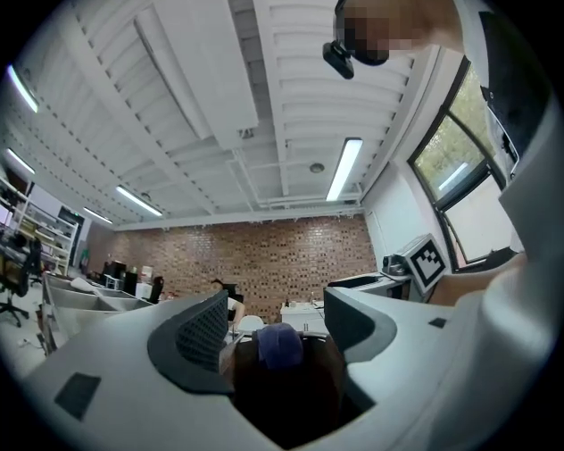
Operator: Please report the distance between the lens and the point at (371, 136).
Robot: 153 centimetres
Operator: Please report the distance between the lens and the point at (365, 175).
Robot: 225 centimetres
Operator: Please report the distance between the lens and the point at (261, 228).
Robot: 286 centimetres
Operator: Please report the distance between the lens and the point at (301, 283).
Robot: 236 centimetres
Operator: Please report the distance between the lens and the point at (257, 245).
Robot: 272 centimetres
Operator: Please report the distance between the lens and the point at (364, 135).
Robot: 153 centimetres
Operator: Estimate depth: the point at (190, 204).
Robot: 301 centimetres
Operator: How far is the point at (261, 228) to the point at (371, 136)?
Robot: 257 centimetres
